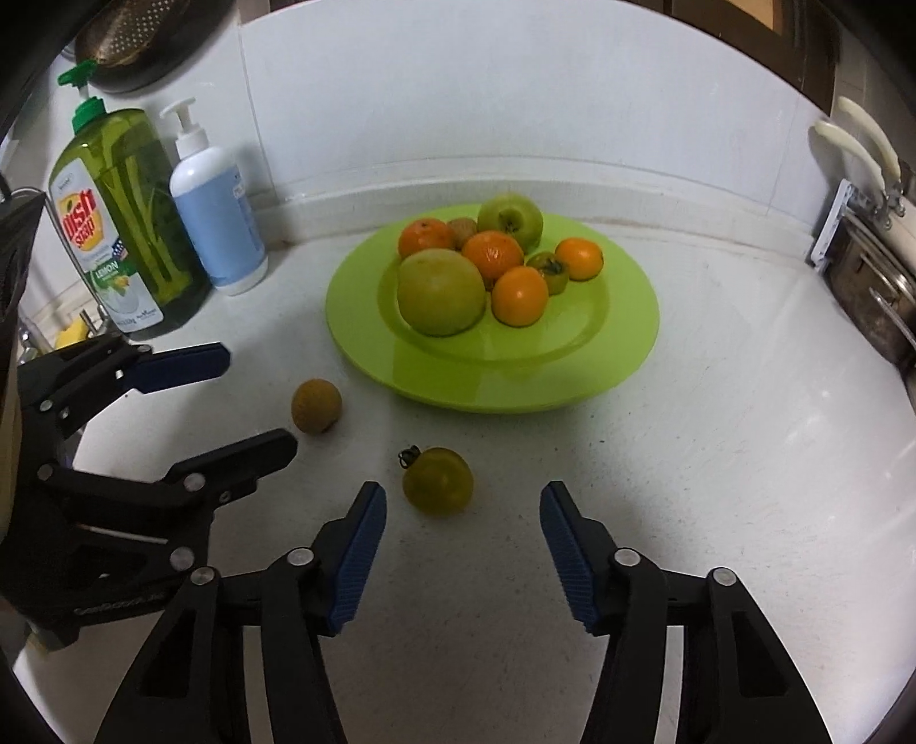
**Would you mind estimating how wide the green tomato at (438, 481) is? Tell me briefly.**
That'd be about 0.029 m.

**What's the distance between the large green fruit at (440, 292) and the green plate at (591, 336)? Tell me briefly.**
They're about 0.094 m apart.

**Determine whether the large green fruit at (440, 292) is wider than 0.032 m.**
Yes.

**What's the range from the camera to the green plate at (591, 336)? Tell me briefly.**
The green plate at (591, 336) sits about 0.202 m away.

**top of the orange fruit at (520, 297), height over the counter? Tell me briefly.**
It reaches 0.035 m.

